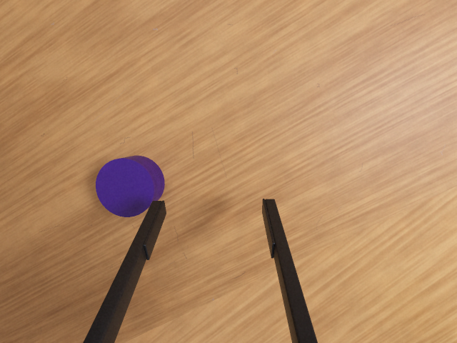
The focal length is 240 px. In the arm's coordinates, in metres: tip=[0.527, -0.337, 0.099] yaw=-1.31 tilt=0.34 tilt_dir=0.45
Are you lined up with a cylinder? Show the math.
Cylinder: at (129, 185)
Going straight down, the gripper lands at: (220, 190)
Offset right in the image: about -0.057 m
Offset up in the image: about 0.009 m
Image right, in the arm's axes = (cos(yaw), sin(yaw)) = (cos(-1.31), sin(-1.31)) = (0.258, -0.966)
Image up, in the arm's axes = (-sin(yaw), cos(yaw)) = (0.966, 0.258)
Move = offset right * image right + offset up * image up = -0.057 * (0.258, -0.966) + 0.009 * (0.966, 0.258) = (-0.006, 0.057) m
New position = tip + move = (0.527, -0.337) + (-0.006, 0.057) = (0.521, -0.280) m
Distance to move = sqrt((-0.006)^2 + 0.057^2) = 0.057 m
Lined up (within 0.02 m)? 0.057 >= 0.02, so no
